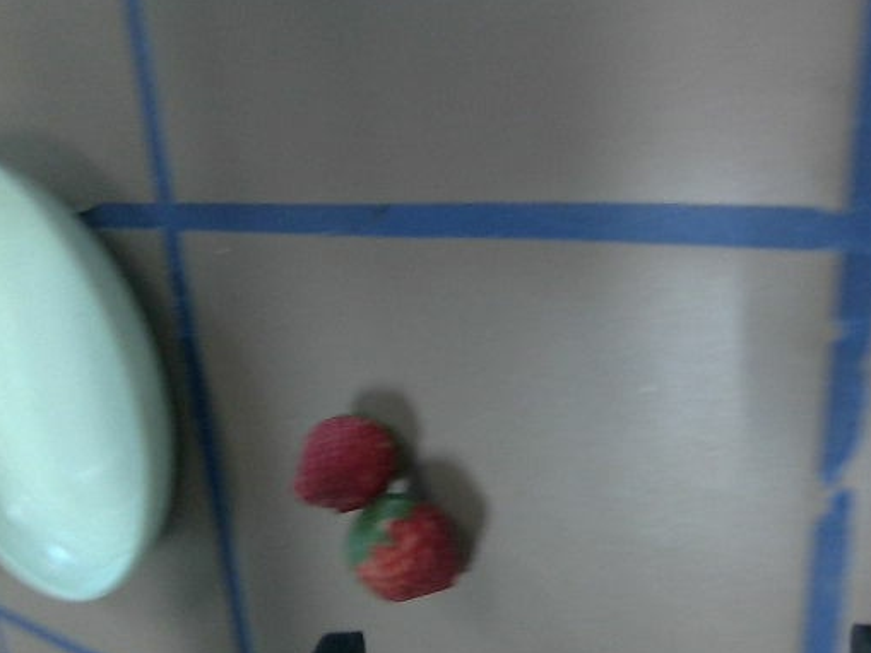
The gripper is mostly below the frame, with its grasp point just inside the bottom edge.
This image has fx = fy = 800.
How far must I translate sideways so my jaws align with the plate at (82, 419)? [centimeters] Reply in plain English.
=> I need to move sideways to line up with the plate at (82, 419), and the move is 21.4 centimeters left.
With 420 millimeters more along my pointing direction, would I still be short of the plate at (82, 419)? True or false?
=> False
